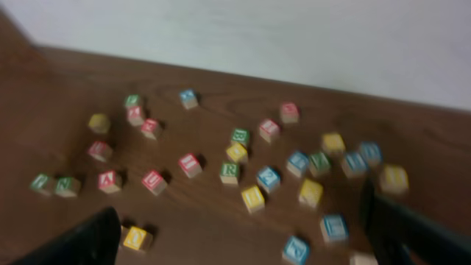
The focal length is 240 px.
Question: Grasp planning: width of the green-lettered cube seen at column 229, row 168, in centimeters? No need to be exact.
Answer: 3 cm

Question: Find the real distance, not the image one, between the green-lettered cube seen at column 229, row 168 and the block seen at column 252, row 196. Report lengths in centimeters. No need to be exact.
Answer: 7 cm

